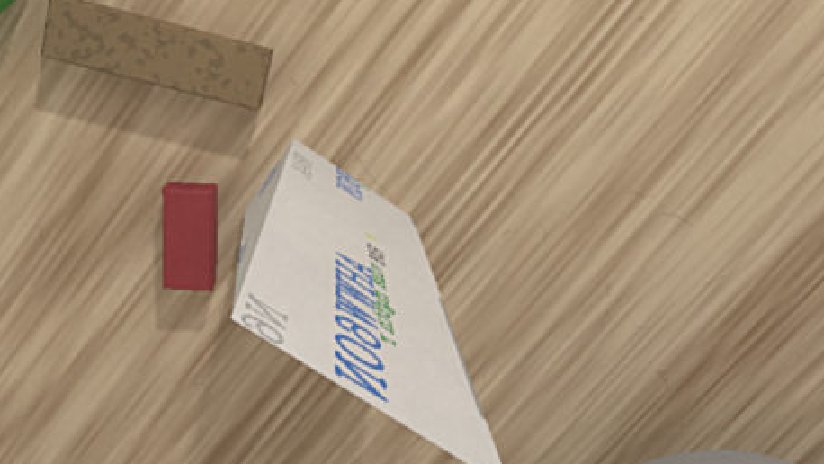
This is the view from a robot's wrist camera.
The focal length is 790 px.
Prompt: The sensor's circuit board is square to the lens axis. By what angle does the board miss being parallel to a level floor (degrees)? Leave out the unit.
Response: 16

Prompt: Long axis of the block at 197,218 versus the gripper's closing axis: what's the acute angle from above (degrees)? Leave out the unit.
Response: 87

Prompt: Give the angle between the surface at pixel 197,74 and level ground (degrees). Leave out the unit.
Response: 0

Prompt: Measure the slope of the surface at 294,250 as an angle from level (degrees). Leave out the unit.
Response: 90

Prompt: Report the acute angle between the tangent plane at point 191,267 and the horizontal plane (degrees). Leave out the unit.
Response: 0

